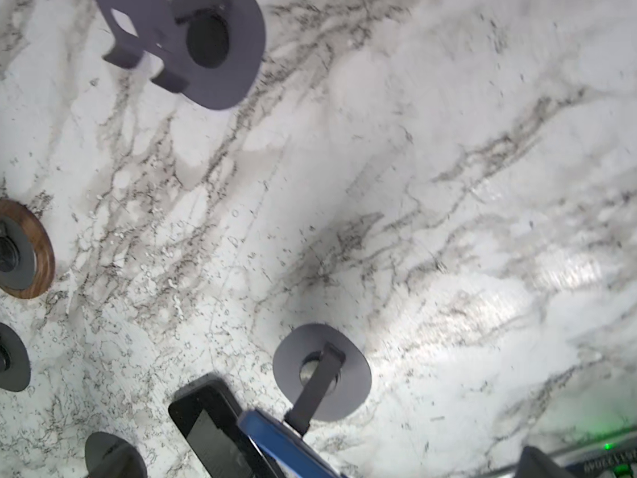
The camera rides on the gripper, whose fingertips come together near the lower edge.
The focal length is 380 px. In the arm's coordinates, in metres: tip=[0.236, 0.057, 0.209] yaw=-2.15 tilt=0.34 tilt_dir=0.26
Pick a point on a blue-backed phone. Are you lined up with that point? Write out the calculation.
Blue-backed phone: at (314, 474)
Where the gripper would land: (404, 263)
Gap right in the image: about -0.015 m
Gap up in the image: about -0.031 m
Image right, in the arm's axes = (cos(yaw), sin(yaw)) = (cos(-2.15), sin(-2.15)) = (-0.547, -0.837)
Image up, in the arm's axes = (-sin(yaw), cos(yaw)) = (0.837, -0.547)
Move = gap right * image right + gap up * image up = -0.015 * (-0.547, -0.837) + (-0.031) * (0.837, -0.547) = (-0.018, 0.030) m
New position = tip + move = (0.236, 0.057) + (-0.018, 0.030) = (0.218, 0.087) m
Distance to move = sqrt((-0.018)^2 + 0.030^2) = 0.035 m
Lined up (within 0.02 m)? 0.035 >= 0.02, so no
